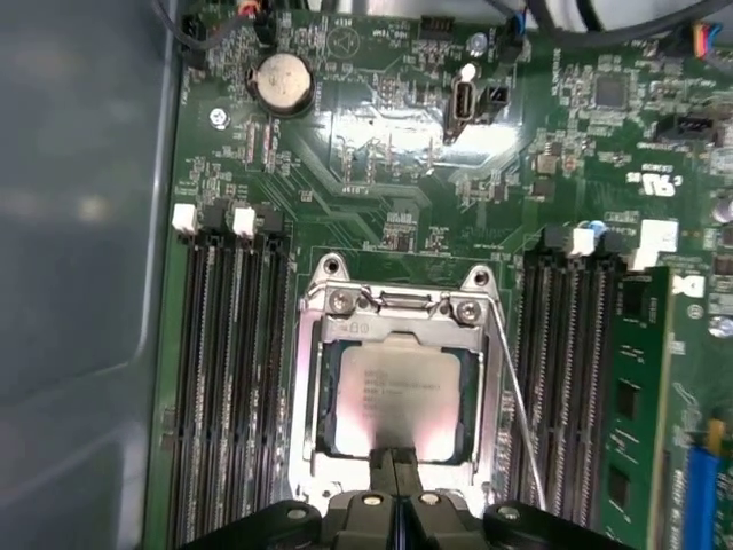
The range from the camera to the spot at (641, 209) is 17.2 cm.
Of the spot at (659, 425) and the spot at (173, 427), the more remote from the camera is the spot at (173, 427).
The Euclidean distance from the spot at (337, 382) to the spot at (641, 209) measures 13.2 cm.
